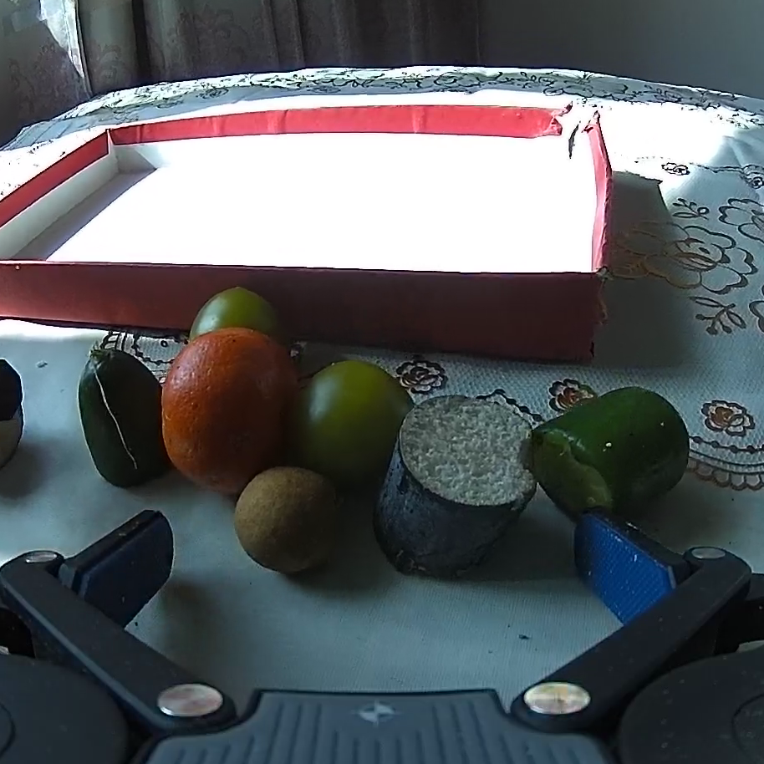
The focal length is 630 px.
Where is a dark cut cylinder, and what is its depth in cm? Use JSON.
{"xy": [456, 480], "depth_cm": 13.5}
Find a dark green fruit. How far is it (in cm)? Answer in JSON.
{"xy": [118, 393], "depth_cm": 17.2}
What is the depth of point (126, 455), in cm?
17.5
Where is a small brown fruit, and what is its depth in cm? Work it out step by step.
Position in the image: (285, 517)
Edges: (286, 467), (286, 573)
Size in pixels = 573 - 467 = 106 px
Physical size ≈ 2.6 cm
Depth = focal length × physical size / size in pixels = 630 × 2.6 / 106 = 15.5 cm
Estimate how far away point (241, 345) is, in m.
0.16
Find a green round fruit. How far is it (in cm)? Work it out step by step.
Position in the image: (238, 306)
Edges: (197, 314), (276, 314)
Size in pixels = 276 - 197 = 79 px
Physical size ≈ 2.6 cm
Depth = focal length × physical size / size in pixels = 630 × 2.6 / 79 = 20.7 cm
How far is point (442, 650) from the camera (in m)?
0.13
